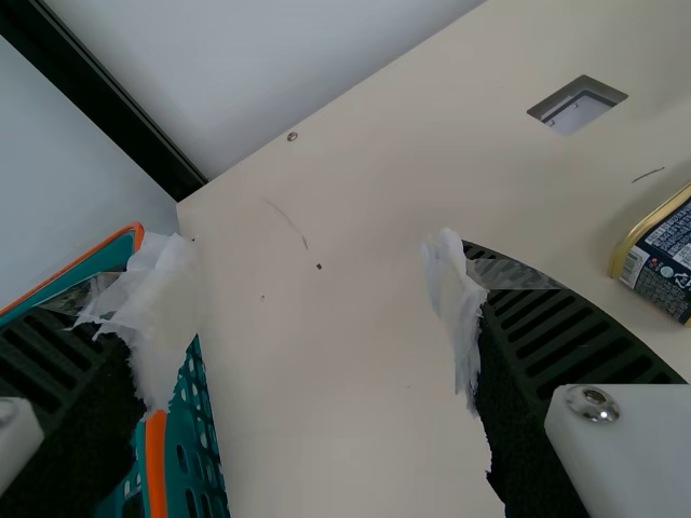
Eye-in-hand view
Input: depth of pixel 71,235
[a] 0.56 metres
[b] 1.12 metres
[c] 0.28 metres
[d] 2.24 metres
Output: a
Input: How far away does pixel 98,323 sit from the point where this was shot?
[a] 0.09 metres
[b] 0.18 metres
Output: a
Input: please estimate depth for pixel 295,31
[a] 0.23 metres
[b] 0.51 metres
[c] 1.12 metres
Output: b
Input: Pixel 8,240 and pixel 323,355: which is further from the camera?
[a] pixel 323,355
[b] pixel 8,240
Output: b
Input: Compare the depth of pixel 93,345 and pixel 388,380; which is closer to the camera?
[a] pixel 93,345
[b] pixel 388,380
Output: a
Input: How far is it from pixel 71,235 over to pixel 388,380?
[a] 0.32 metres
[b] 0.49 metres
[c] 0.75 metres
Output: b
